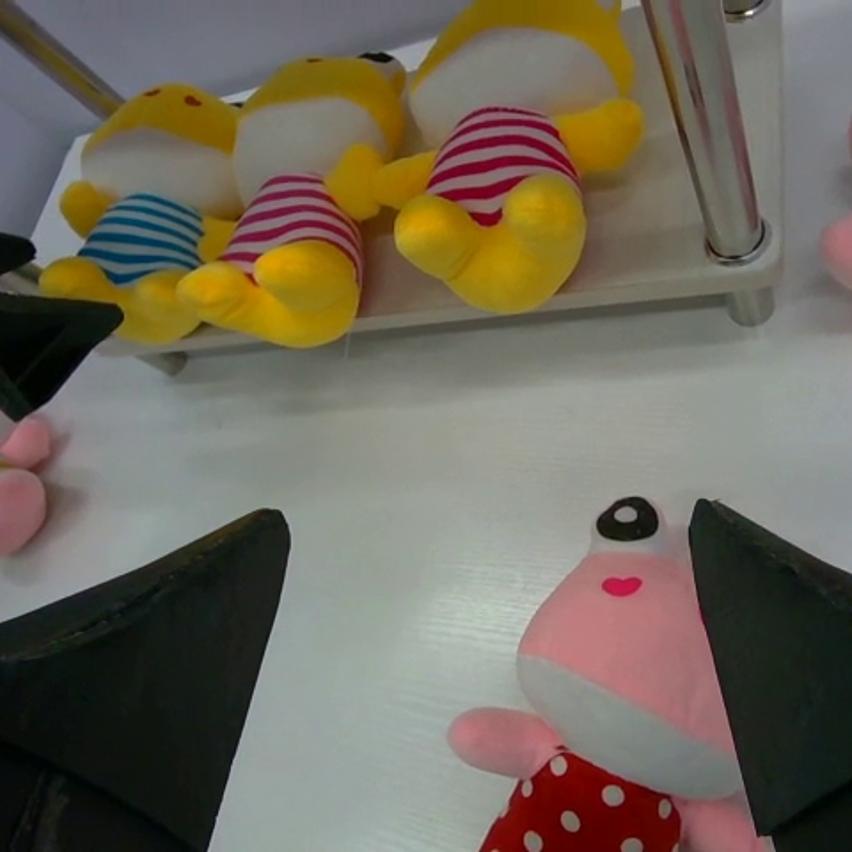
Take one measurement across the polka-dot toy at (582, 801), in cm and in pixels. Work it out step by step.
True size ≈ 6.5 cm
Opposite edges: (510, 801), (670, 801)
Size in pixels = 670 − 510 = 160 px
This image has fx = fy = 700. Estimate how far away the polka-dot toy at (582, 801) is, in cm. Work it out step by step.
Distance = focal length × true size / size in pixels = 700 × 6.5 / 160 = 28.4 cm
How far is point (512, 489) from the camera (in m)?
0.409
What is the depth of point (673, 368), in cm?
39.6
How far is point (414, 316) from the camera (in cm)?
40.8
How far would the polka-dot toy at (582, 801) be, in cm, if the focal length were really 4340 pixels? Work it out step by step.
Distance = focal length × true size / size in pixels = 4340 × 6.5 / 160 = 176.3 cm
